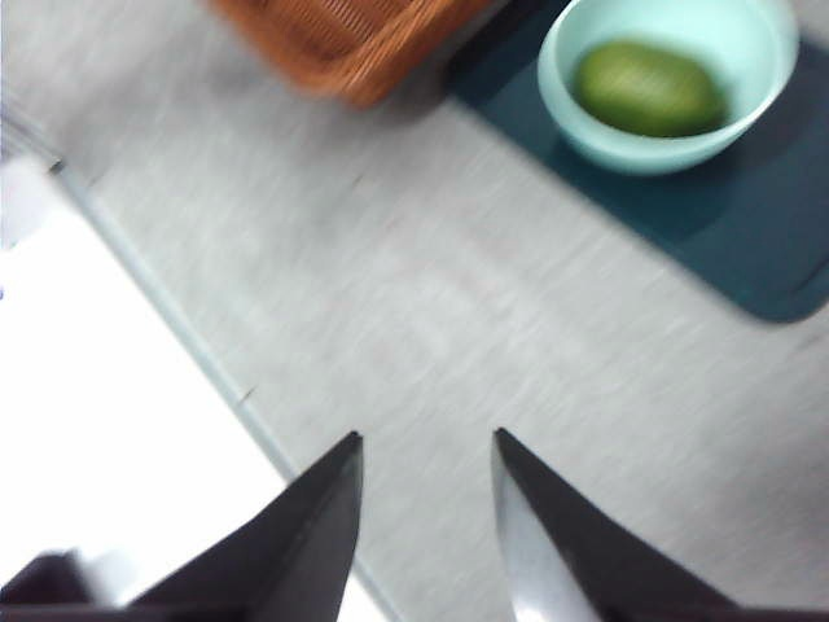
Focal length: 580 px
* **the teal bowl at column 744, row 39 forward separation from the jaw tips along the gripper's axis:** 24.3 centimeters.
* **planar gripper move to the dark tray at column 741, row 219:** 17.3 centimeters to the right / 0.1 centimeters up.
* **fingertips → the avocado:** 25.9 centimeters.
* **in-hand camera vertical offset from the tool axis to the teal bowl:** 9.4 centimeters up.
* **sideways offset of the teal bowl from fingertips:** 17.2 centimeters to the right.
